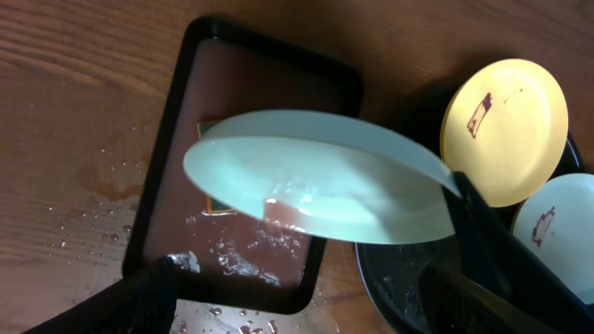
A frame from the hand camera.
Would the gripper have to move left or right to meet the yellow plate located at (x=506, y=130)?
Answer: right
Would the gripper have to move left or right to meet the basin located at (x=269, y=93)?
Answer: left
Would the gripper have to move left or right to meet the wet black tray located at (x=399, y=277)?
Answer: right
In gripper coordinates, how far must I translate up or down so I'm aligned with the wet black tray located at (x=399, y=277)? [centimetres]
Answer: down: 21.8 centimetres
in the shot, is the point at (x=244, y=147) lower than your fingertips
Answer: no
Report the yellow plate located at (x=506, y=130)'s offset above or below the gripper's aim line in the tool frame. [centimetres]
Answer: down: 5.6 centimetres
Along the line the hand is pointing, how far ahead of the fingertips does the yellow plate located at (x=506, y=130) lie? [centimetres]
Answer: 30.5 centimetres
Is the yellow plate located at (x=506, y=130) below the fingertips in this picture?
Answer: no
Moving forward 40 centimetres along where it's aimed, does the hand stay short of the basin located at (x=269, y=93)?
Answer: no
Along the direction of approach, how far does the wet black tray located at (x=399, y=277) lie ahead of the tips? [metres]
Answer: 0.207 metres
